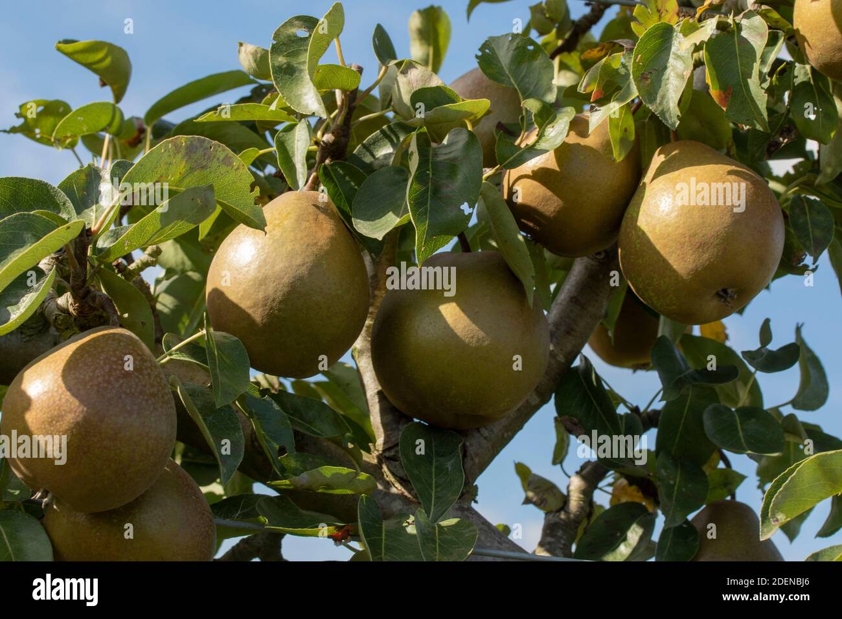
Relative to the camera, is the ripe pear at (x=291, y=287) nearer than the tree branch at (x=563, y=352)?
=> Yes
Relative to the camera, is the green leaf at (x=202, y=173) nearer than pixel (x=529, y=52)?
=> Yes
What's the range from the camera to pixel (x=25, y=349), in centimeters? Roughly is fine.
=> Estimated at 67cm.
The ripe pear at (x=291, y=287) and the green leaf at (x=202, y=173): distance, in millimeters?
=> 66mm
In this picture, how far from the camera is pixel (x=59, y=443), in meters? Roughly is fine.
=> The camera is 0.57m from pixel (x=59, y=443).
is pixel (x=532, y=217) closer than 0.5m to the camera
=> No
